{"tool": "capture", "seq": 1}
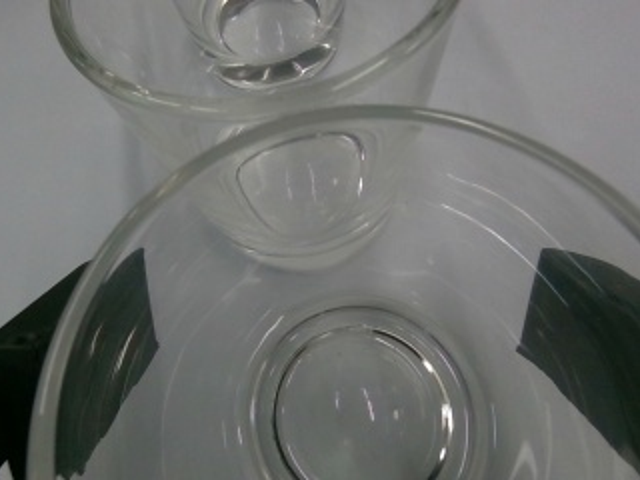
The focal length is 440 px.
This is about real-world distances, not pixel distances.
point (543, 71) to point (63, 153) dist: 0.188 meters
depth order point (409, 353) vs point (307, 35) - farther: Point (307, 35)
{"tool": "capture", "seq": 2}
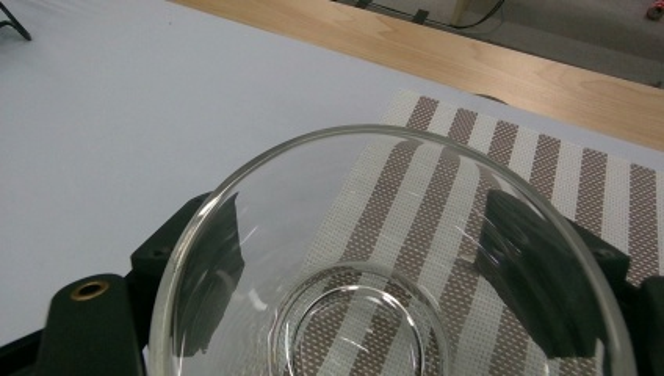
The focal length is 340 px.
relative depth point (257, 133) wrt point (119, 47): -0.043 meters
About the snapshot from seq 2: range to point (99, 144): 0.185 meters
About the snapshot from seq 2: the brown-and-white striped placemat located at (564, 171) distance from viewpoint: 0.171 meters
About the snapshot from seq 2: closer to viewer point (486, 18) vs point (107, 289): Point (107, 289)
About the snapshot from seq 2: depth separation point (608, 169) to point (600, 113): 0.050 meters
